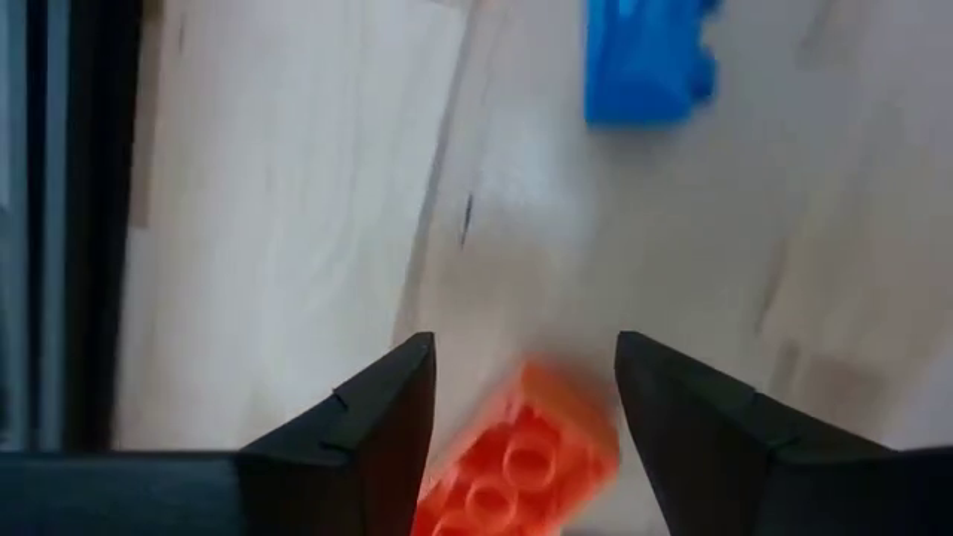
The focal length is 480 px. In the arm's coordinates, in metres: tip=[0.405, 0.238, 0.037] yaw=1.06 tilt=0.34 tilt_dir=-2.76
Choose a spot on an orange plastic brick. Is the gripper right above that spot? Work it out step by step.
Orange plastic brick: at (533, 456)
Where the gripper would land: (539, 332)
Gap right in the image ≈ 0.000 m
Gap up in the image ≈ -0.030 m
Image right, in the arm's axes = (cos(yaw), sin(yaw)) = (cos(1.06), sin(1.06)) = (0.489, 0.872)
Image up, in the arm's axes = (-sin(yaw), cos(yaw)) = (-0.872, 0.489)
Move = gap right × image right + gap up × image up = 0.000 × (0.489, 0.872) + (-0.030) × (-0.872, 0.489) = (0.026, -0.015) m
New position = tip + move = (0.405, 0.238) + (0.026, -0.015) = (0.431, 0.223) m
Distance to move = √(0.026² + (-0.015)²) = 0.030 m
Lined up (within 0.02 m)? 0.030 ≥ 0.02, so no
